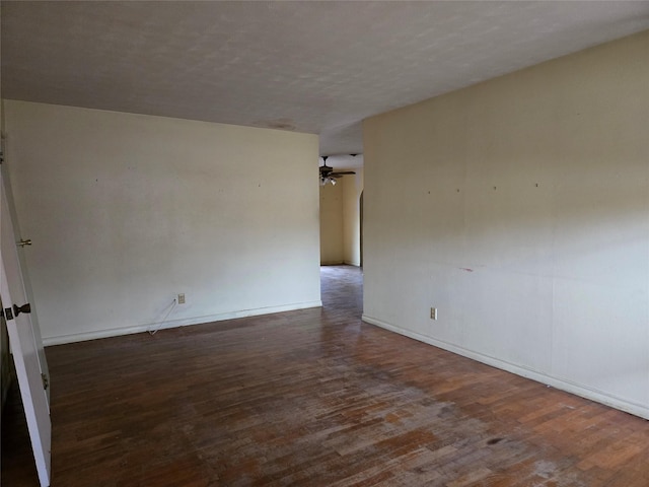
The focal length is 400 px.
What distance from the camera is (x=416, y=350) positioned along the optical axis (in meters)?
3.87

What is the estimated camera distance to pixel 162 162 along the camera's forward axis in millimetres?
4531

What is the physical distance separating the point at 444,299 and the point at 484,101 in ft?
5.98

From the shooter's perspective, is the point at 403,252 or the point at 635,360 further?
the point at 403,252

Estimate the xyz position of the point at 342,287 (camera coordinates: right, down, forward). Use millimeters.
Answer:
(315, 784, 7133)

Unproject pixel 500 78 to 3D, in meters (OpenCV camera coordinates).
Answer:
(1.43, -1.34, 3.26)

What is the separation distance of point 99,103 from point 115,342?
2.40 m

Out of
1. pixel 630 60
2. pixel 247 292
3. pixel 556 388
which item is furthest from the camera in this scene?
pixel 247 292

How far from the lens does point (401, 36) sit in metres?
2.46

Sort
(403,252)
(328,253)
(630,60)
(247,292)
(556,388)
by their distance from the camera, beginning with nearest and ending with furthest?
(630,60) < (556,388) < (403,252) < (247,292) < (328,253)

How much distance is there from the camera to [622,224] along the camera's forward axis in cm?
260

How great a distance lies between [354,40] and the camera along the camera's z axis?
8.22 feet

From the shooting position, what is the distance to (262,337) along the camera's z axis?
4.32 meters

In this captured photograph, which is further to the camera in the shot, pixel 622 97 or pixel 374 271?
pixel 374 271

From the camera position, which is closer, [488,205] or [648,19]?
[648,19]

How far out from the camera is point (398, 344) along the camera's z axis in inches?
159

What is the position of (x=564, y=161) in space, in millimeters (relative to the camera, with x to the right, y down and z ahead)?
(1728, -588, 2893)

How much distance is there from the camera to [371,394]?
9.59 ft

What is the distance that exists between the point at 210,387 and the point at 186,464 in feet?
3.16

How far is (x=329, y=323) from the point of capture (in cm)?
484

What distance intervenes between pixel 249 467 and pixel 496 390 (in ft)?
6.19

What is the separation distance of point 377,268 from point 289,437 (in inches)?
103

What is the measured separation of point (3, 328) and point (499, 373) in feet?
12.7
